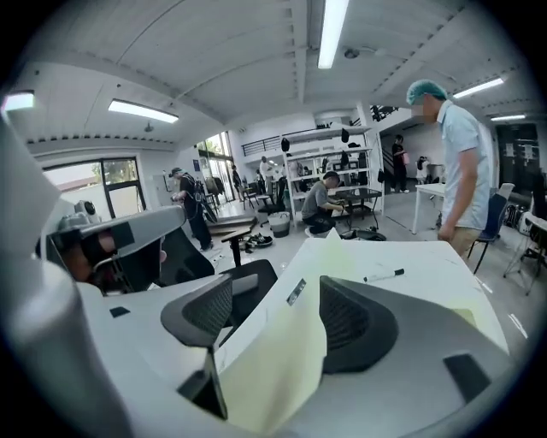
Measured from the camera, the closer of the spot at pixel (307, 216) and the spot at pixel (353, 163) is the spot at pixel (307, 216).
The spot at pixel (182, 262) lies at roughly 0.68 meters from the camera.
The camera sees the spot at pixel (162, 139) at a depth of 2.55 meters.
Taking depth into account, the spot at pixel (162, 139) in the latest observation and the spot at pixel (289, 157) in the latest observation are 3.45 meters apart.
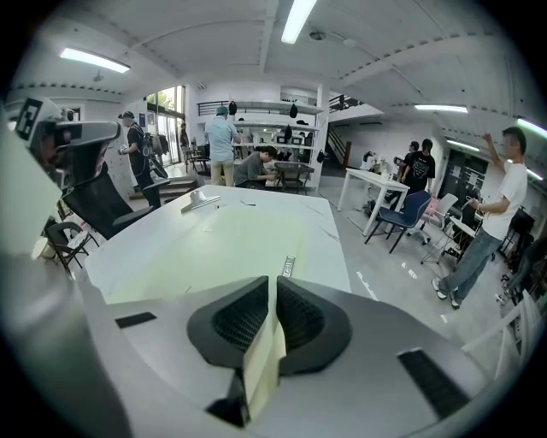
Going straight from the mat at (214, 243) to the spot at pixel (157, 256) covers 0.15 meters.
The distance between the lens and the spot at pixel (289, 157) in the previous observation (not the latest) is 2.40 meters.
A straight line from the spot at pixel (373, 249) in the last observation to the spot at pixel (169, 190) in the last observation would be 4.01 meters long.
